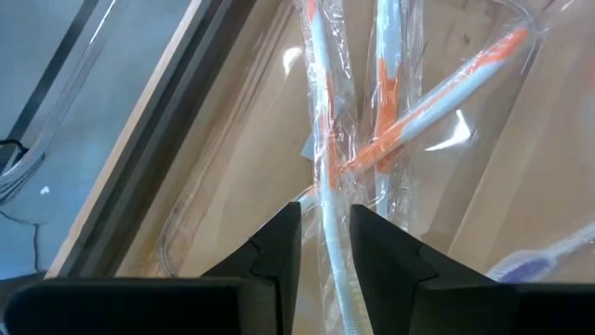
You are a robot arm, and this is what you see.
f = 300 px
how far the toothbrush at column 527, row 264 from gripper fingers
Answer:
roughly 0.105 meters
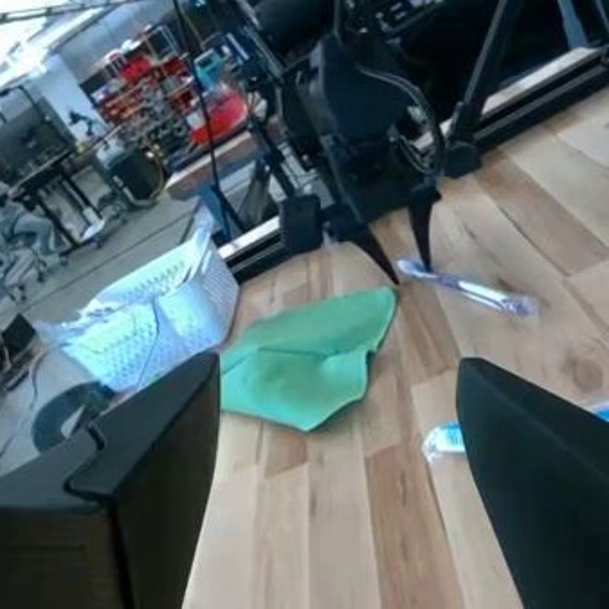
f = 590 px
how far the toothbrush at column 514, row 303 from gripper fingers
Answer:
roughly 0.373 meters
